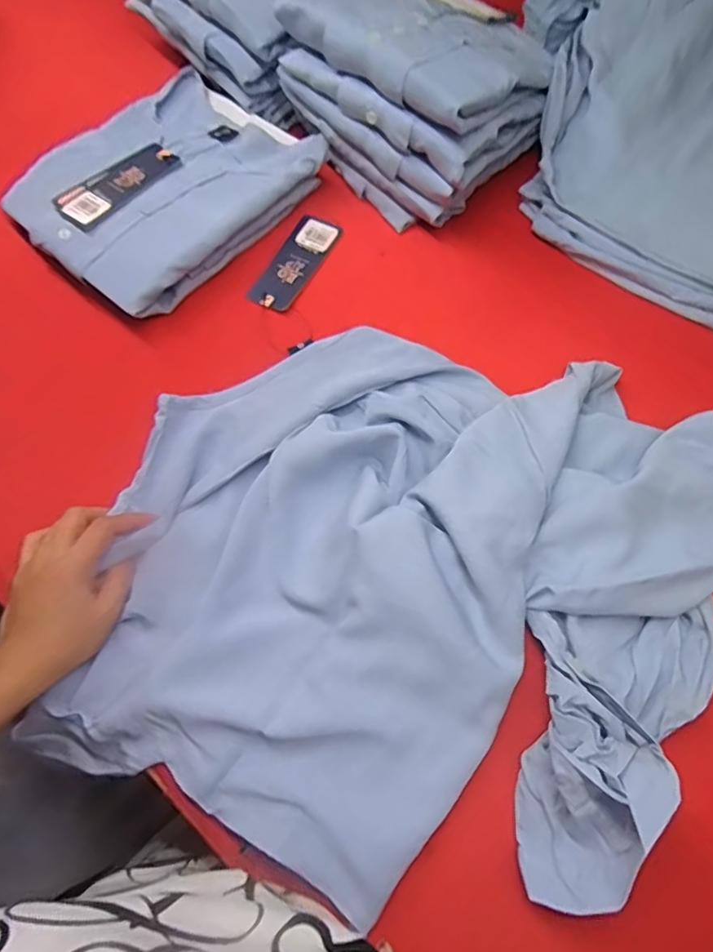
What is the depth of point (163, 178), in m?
0.559
